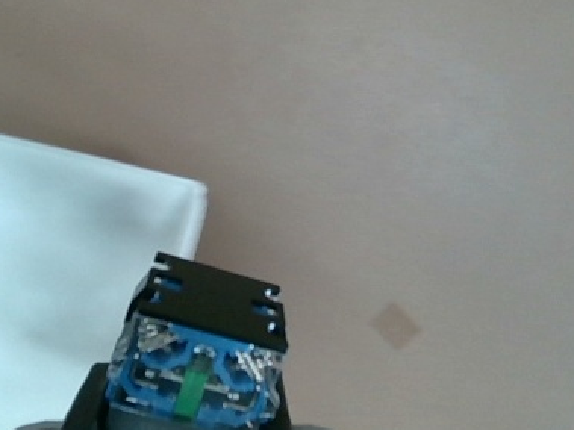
Which is the far one, point (65,208) or point (464,143)? -> point (464,143)
Please determine how far apart point (414,388) and point (441,403) are. (Unit: mm) -> 22
How far away from the viewer does point (414,388) sit? (Unit: mm) -> 439
Can you tell how far point (555,105) is from the camera? (Unit: mm) -> 408
How far is point (567,9) from where the picture was taken? (Unit: mm) -> 399
Report the point-to-point distance between point (567,9) and point (555,105). (Unit: mm) -> 63
distance point (65,208) and point (464,143)
(Unit: mm) -> 270
